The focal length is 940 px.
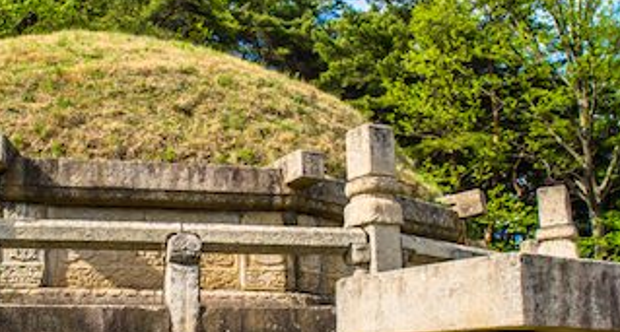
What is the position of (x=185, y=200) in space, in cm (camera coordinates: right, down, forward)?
(-156, 44, 1172)

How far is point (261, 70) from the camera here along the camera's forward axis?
18.4 metres

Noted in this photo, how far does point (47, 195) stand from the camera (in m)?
11.2

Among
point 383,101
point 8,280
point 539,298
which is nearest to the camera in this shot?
point 539,298

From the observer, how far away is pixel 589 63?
23.9 m

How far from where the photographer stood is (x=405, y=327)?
629cm

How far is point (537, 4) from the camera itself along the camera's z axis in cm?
2500

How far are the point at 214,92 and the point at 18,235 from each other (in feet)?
22.5

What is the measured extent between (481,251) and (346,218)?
11.9ft

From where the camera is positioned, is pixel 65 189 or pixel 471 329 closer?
pixel 471 329

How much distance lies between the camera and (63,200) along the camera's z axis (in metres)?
11.3

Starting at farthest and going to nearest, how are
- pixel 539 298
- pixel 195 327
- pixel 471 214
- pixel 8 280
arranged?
pixel 471 214, pixel 8 280, pixel 195 327, pixel 539 298

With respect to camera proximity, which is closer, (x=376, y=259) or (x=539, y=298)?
(x=539, y=298)

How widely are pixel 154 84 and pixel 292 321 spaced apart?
667 centimetres

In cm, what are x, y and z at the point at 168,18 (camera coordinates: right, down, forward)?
(-545, -569, 3575)

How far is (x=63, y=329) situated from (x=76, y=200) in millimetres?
2707

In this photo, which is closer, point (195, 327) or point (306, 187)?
point (195, 327)

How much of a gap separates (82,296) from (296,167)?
9.99 ft

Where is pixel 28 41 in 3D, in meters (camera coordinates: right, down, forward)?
(-5.54, -2.45, 18.04)

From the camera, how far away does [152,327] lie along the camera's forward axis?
899 cm

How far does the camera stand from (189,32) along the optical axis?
35485mm

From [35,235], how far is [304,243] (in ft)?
9.03

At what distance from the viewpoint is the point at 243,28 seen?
3660 centimetres
